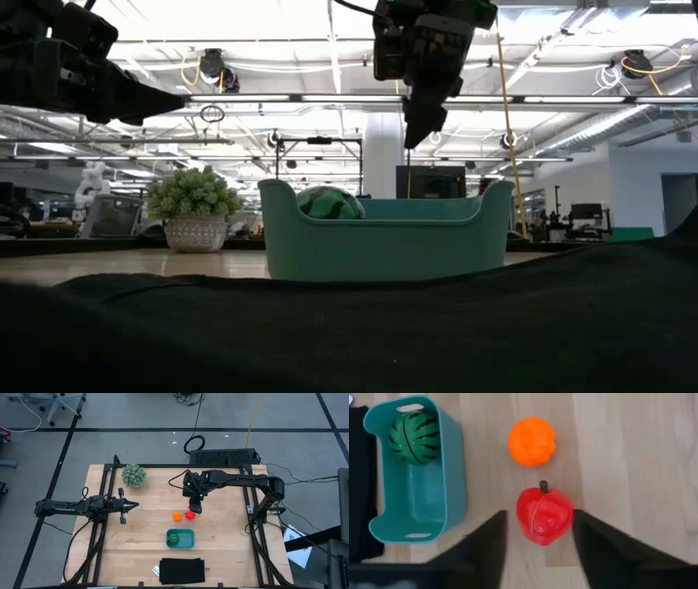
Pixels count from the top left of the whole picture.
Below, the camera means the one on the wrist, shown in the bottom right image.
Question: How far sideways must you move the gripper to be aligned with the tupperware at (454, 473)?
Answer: 83 millimetres to the left.

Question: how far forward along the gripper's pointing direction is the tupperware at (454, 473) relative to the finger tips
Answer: 134 millimetres.

